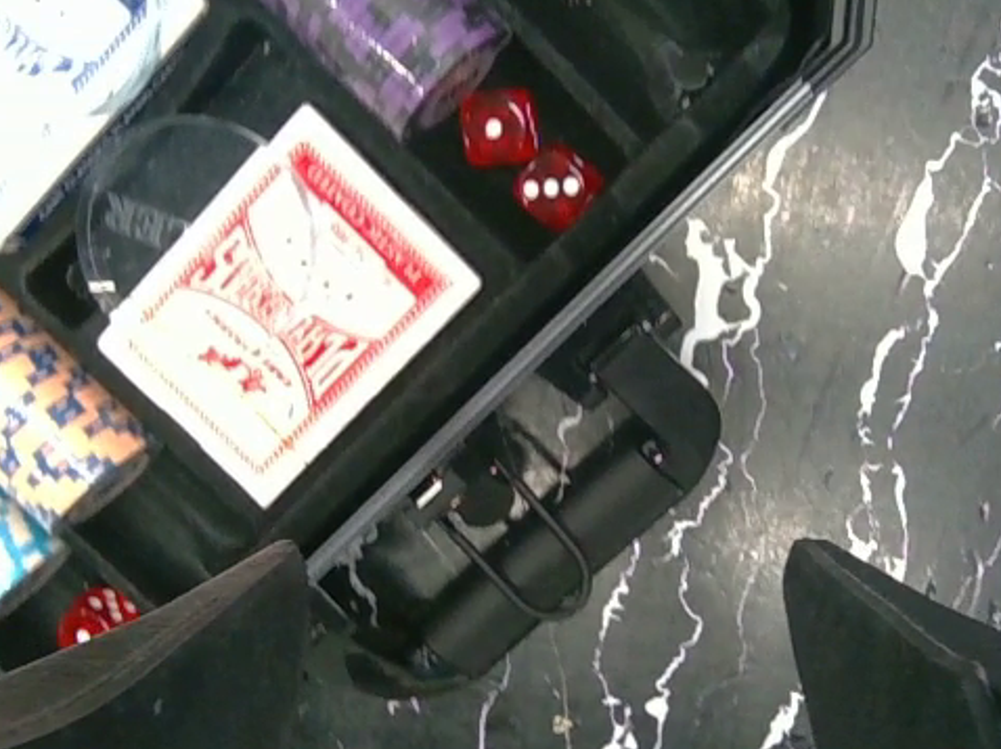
Width-wise, the card deck located at (308, 283) comes in at 89 millimeters.
The distance separating the card deck located at (308, 283) and the case located at (685, 26) is roughly 121 millimeters.
The camera depth at the card deck located at (308, 283) is 241 millimeters.
